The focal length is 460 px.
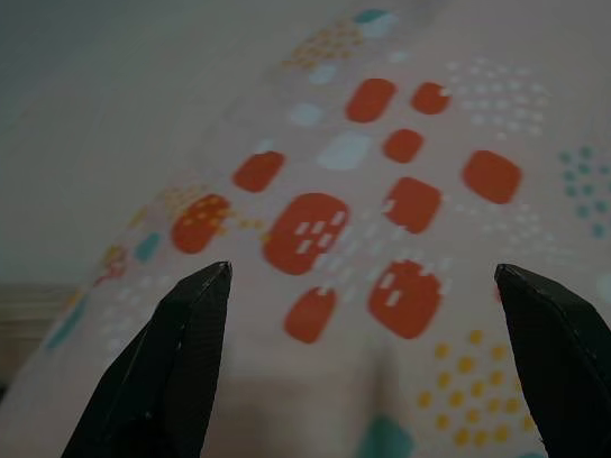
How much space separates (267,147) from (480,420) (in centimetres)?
18.5

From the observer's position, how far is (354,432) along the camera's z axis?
0.221 m

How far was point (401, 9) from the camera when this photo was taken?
12.72 inches

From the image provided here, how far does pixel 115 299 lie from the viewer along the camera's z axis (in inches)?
10.08

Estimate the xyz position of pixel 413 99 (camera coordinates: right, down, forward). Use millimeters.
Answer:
(65, -78, 269)

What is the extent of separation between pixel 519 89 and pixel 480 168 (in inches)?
2.65

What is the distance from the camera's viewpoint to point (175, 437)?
0.073 meters

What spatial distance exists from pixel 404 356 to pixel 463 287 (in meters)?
0.045

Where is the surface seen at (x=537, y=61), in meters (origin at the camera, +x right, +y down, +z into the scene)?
(0.147, -0.106, 0.280)

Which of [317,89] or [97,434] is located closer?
[97,434]

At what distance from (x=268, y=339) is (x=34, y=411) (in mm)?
129

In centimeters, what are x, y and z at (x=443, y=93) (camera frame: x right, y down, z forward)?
(8.3, -8.1, 26.9)

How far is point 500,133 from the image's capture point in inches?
9.99

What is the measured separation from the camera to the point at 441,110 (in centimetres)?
26.3

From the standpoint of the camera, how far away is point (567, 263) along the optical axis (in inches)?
9.01

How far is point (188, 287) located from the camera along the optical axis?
3.79 inches

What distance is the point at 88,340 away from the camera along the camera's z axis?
0.249 m

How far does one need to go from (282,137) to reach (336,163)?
0.041m

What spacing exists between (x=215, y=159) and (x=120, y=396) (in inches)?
8.83

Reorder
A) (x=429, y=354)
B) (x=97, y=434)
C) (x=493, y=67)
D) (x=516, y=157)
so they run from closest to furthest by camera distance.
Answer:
1. (x=97, y=434)
2. (x=429, y=354)
3. (x=516, y=157)
4. (x=493, y=67)

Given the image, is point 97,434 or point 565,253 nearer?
point 97,434

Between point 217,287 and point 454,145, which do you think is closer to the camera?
point 217,287

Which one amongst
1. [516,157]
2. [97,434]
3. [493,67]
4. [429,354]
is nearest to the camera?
[97,434]
